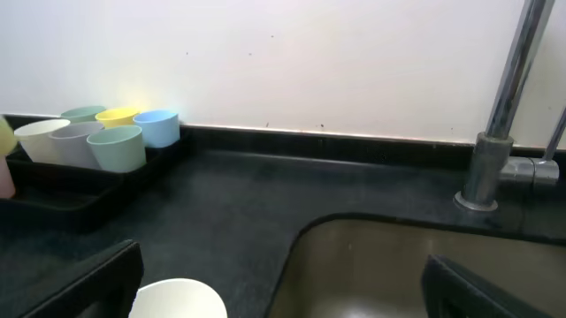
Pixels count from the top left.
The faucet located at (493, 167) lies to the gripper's right.
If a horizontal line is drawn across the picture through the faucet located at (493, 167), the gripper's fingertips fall below it.
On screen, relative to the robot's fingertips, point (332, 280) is lower.
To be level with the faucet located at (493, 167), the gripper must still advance 25 centimetres.
